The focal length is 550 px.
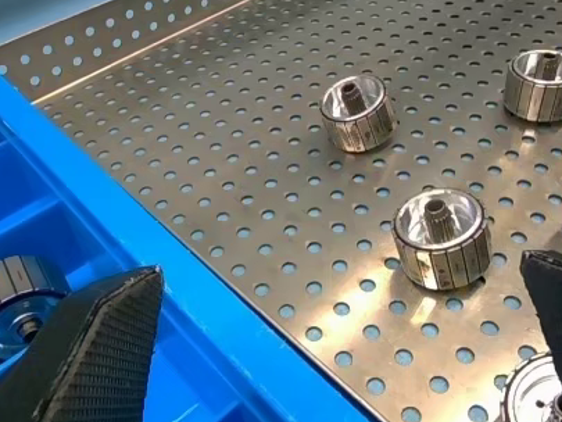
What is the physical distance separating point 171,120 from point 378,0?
0.625 ft

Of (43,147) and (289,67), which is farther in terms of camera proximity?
(289,67)

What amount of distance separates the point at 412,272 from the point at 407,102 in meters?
0.131

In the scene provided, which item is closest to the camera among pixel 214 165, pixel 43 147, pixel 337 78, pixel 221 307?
pixel 221 307

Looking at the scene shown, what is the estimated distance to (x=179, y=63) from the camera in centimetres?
37.8

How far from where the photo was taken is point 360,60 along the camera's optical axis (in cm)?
34.8

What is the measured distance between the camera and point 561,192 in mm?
245

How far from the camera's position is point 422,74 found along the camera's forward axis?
328 mm

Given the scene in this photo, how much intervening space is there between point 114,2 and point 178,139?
0.130 metres

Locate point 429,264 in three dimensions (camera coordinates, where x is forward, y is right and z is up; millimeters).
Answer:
(205, 56, -21)

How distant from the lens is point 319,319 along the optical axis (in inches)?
8.40

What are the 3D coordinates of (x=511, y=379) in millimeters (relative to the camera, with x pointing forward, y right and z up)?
(170, 72, -53)

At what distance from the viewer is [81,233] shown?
21.1 cm

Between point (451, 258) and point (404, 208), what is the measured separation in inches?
1.26

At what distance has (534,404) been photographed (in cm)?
16.2

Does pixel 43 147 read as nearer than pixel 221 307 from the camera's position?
No

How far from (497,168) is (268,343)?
0.176 meters

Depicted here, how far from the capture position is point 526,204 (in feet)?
0.796

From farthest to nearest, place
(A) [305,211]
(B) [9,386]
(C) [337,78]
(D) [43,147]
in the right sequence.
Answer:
(C) [337,78]
(A) [305,211]
(D) [43,147]
(B) [9,386]

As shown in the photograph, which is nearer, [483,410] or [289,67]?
[483,410]

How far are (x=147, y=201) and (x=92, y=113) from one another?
0.106 metres

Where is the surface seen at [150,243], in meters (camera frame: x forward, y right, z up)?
(0.166, -0.040, -0.010)

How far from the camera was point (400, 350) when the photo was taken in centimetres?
20.0
